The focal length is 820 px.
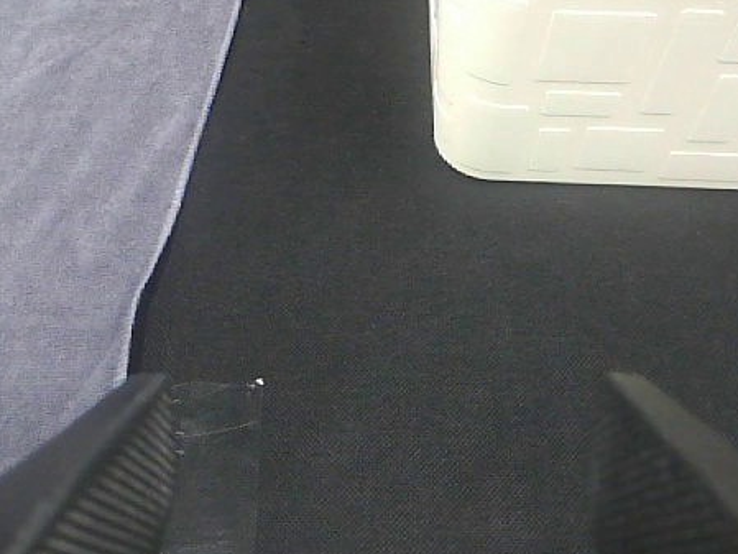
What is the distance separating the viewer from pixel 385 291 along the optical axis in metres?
0.42

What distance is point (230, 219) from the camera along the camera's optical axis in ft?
1.47

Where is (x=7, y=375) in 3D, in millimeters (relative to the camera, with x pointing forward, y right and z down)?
(391, -167, 45)

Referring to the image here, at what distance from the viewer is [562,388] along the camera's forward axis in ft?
1.30

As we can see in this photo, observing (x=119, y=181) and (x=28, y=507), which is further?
(x=119, y=181)

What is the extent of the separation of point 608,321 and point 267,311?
173 millimetres

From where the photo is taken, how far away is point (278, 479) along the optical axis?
36.6 cm

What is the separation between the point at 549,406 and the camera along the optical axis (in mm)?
390

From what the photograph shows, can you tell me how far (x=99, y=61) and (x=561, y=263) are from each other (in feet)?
1.03

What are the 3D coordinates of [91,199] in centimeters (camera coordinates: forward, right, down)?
(45.3, -15.2, -4.3)

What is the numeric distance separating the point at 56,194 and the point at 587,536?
321 millimetres

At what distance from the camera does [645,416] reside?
0.337 ft

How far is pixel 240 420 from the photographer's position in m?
0.38

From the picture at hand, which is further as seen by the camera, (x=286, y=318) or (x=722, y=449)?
(x=286, y=318)

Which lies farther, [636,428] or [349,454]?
[349,454]

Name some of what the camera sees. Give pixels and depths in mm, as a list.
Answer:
- towel [22,135]: 479 mm

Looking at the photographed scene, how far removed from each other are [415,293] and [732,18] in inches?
7.72

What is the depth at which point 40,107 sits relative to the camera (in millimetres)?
492
